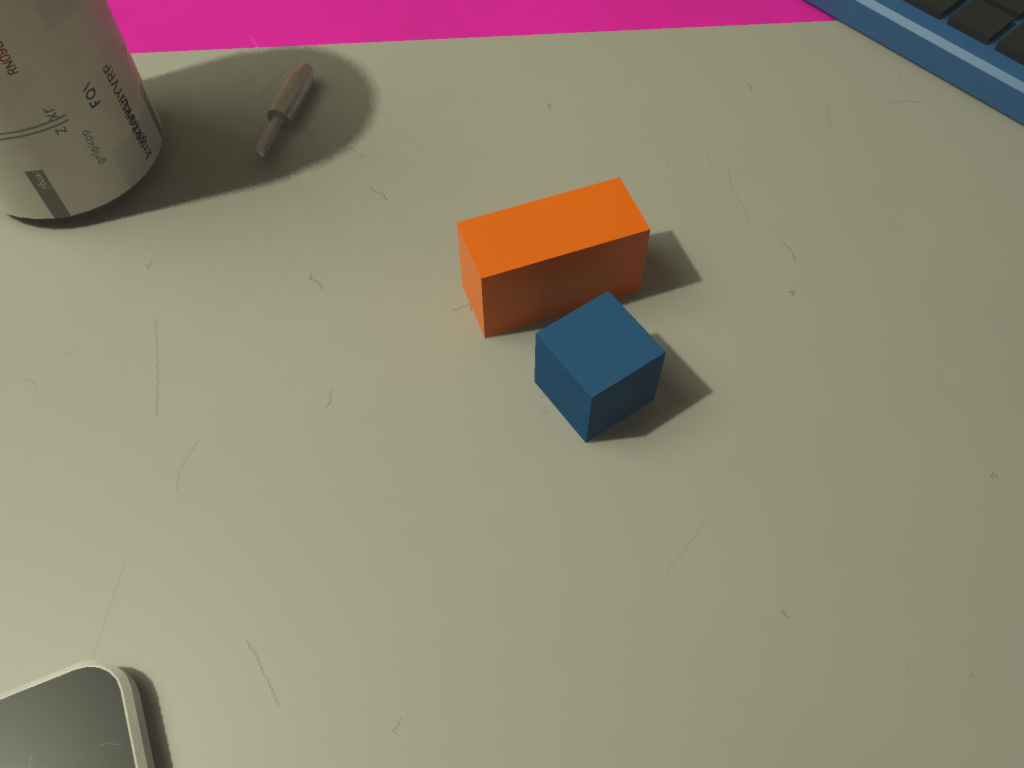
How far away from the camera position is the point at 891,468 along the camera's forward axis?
0.784 ft

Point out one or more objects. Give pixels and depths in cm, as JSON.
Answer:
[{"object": "block", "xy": [597, 365], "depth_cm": 22.8}]

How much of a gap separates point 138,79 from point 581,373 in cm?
17.4

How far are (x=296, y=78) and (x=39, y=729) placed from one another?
0.713 ft

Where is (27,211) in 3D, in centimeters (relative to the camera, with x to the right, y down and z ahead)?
(-15.1, -5.4, 27.8)

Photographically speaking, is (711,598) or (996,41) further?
(996,41)

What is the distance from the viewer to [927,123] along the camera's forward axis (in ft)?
1.011

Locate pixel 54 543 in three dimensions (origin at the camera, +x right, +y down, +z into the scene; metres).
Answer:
(-0.118, 0.041, 0.230)

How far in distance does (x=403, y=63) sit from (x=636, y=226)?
132 mm

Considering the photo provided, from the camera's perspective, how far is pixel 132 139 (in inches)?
11.02

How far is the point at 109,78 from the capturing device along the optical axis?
0.263 meters

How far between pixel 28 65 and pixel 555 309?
0.158 m

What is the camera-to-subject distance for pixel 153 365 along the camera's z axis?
259 mm

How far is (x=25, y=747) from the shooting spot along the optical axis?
19.6 centimetres

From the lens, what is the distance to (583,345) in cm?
23.2

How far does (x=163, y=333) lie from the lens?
0.265 meters

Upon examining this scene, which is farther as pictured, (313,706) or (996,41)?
(996,41)

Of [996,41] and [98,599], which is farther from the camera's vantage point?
[996,41]
